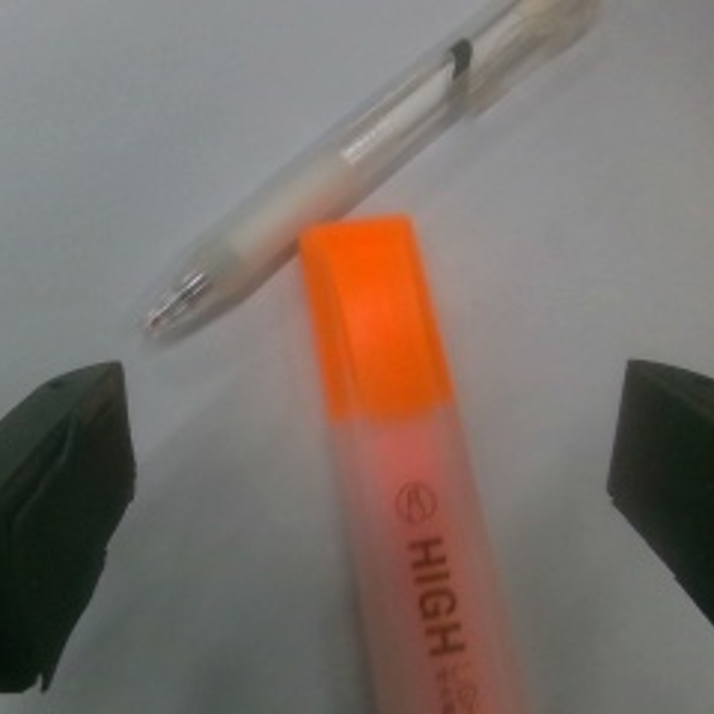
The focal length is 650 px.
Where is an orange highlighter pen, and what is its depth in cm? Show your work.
Position in the image: (391, 447)
Edge pixels: (341, 483), (464, 460)
Size in the image = √((464 - 341)² + (483 - 460)²) = 125 px
Actual size ≈ 2.3 cm
Depth = focal length · actual size / size in the image = 650 · 2.3 / 125 = 12.0 cm
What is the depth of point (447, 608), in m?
0.110
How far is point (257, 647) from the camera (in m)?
0.120
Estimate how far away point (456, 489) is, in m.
0.118
